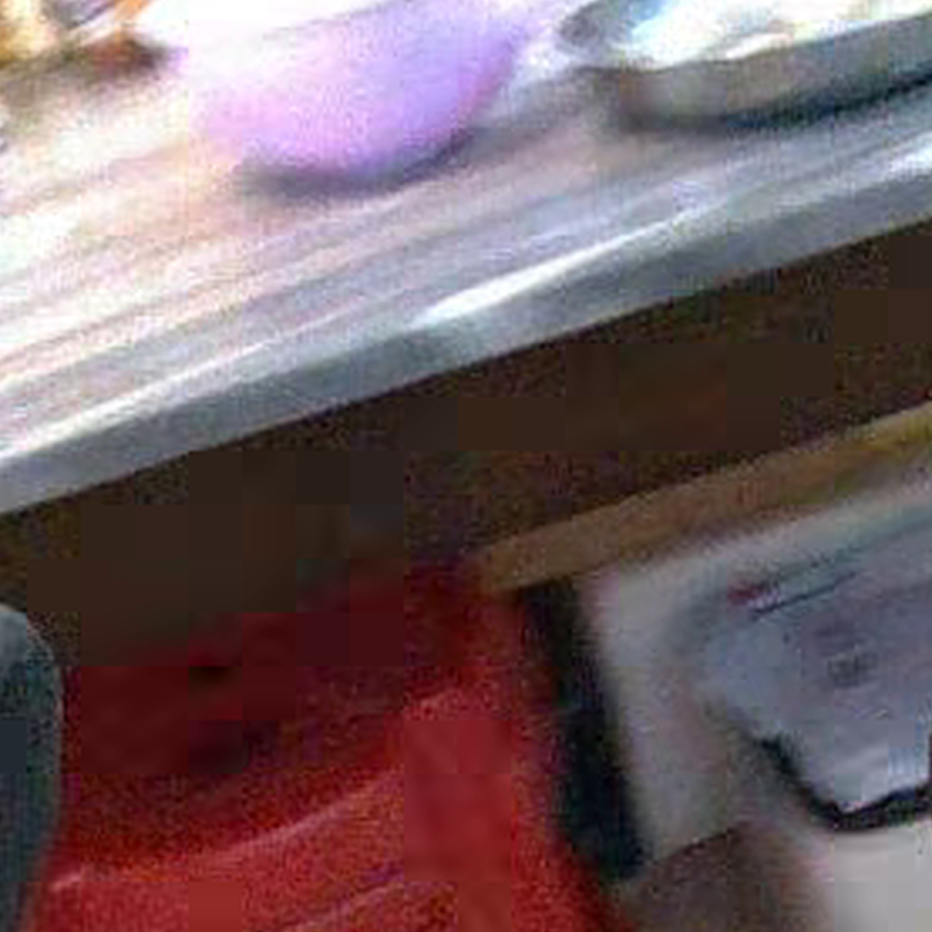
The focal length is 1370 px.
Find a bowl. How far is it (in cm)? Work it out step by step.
Location: (348, 55)
Edges: (184, 79), (539, 21)
Apparent size = sqrt((539 - 184)**2 + (79 - 21)**2) = 360 px
Actual size ~ 12.5 cm
Distance = focal length * actual size / apparent size = 1370 * 12.5 / 360 = 47.6 cm
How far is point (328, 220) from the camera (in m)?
0.473
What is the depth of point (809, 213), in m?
0.379
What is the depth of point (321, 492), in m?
0.395
